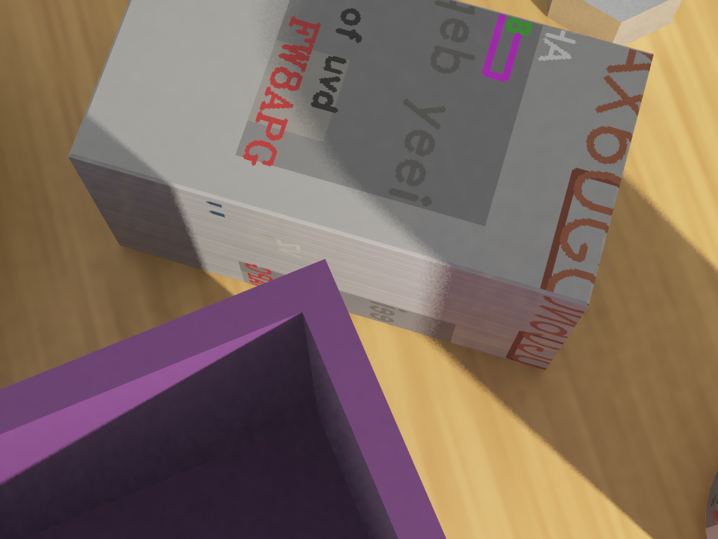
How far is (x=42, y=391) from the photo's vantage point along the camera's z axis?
24.9 cm

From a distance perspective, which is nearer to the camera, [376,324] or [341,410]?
[341,410]

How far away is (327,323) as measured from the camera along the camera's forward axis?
0.829ft

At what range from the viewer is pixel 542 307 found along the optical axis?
31.5cm

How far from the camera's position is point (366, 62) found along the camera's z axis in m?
0.320

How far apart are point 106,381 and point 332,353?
44mm

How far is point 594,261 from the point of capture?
306 millimetres

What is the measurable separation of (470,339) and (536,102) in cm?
7.8

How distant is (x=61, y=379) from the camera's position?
0.819ft

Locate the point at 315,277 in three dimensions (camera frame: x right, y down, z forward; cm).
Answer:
(-0.9, 0.2, 25.5)

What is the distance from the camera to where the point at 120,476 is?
1.086 feet

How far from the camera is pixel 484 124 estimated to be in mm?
315

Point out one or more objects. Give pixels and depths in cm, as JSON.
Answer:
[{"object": "box", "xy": [371, 156], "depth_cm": 31.3}]

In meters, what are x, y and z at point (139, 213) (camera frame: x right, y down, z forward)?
(-0.058, -0.015, 0.342)

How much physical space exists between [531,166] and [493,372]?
0.266 ft

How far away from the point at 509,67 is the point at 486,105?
1.2 centimetres

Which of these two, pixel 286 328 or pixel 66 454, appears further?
pixel 66 454

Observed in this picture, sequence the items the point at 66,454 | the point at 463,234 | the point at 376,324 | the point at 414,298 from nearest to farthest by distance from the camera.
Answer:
1. the point at 66,454
2. the point at 463,234
3. the point at 414,298
4. the point at 376,324
